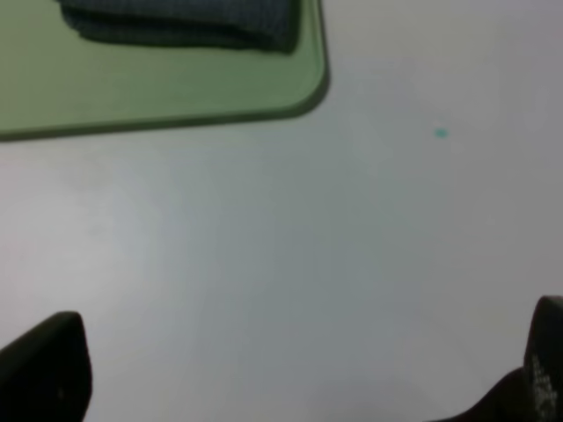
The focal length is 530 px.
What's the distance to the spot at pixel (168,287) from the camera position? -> The camera is 14.1 inches from the spot at pixel (168,287).
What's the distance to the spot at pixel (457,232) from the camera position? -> The camera is 14.6 inches from the spot at pixel (457,232).
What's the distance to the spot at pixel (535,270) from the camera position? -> The camera is 14.4 inches from the spot at pixel (535,270).
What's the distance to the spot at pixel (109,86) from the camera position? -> The camera is 15.4 inches from the spot at pixel (109,86).
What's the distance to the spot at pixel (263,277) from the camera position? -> The camera is 14.2 inches from the spot at pixel (263,277).
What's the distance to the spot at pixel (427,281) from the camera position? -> The camera is 14.3 inches from the spot at pixel (427,281).
